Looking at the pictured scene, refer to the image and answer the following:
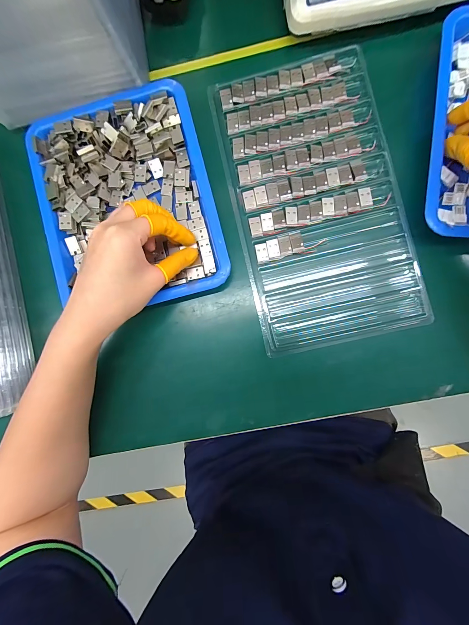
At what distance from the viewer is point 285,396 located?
0.283 meters

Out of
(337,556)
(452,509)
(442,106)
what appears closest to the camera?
(337,556)

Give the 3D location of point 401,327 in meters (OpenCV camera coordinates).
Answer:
(0.167, 0.015, 0.270)

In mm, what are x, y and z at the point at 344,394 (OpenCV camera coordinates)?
(113, 85, 279)

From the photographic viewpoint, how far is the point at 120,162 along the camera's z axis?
0.922 feet

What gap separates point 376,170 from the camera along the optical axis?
269 millimetres

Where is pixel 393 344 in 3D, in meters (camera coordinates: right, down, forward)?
(0.161, 0.033, 0.274)

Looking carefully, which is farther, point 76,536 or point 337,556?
point 76,536

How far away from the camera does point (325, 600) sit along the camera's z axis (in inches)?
7.10

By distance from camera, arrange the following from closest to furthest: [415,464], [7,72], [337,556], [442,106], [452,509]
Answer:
[337,556], [442,106], [7,72], [415,464], [452,509]

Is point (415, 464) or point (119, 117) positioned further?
point (415, 464)

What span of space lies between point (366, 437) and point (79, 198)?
0.501 metres

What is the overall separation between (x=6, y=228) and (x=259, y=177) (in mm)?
281

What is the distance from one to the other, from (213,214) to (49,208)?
0.169 meters

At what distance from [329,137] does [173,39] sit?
207mm

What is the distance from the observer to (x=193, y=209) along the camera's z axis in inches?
11.08

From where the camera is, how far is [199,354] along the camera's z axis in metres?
0.296

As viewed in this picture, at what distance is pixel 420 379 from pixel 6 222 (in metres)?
0.467

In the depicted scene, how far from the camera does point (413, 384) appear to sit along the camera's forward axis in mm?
269

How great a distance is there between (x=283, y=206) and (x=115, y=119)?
7.44 inches

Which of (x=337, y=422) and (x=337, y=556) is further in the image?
(x=337, y=422)

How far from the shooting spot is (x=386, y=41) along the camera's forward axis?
0.898 feet

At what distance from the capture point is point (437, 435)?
1.014m
